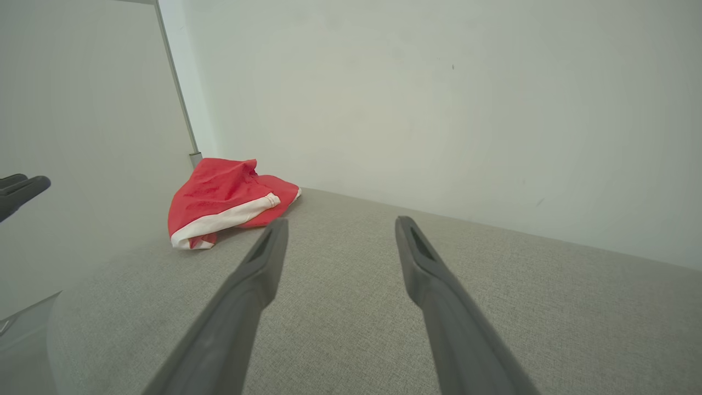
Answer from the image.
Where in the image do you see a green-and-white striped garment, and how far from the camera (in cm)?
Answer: The camera can't see the green-and-white striped garment from here.
Point to the garment, then give the depth in cm.
Answer: (224, 201), 43.9cm
